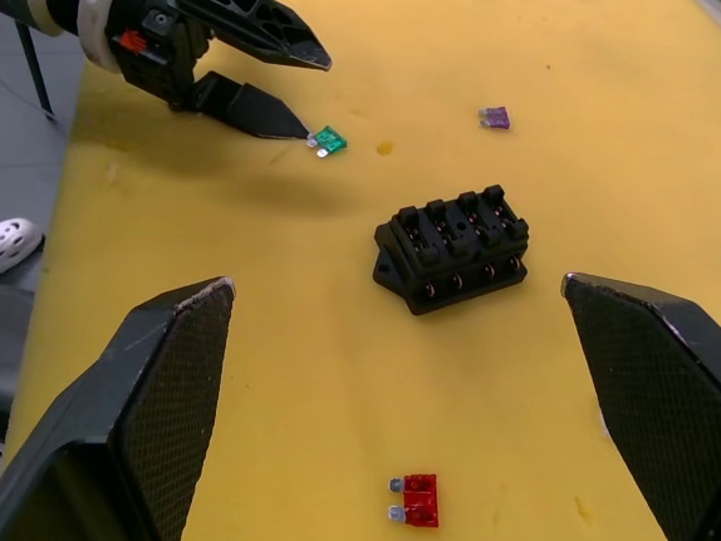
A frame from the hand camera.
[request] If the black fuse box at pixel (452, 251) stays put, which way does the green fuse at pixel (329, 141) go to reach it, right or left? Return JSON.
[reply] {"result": "right"}
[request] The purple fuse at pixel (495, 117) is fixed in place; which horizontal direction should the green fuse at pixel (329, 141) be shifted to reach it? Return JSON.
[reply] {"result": "right"}
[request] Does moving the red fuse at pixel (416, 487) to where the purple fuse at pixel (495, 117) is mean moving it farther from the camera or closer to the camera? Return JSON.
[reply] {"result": "farther"}
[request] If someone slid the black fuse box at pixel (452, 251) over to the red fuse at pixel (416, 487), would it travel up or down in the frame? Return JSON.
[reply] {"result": "down"}
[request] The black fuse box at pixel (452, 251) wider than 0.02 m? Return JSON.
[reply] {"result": true}
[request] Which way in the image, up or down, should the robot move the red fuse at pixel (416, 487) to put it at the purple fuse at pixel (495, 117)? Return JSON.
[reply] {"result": "up"}
